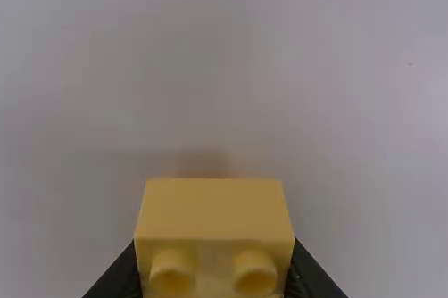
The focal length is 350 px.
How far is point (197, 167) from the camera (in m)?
0.110
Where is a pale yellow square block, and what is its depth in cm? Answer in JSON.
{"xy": [214, 239], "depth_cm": 7.1}
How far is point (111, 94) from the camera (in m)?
0.103
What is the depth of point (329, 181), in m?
0.114
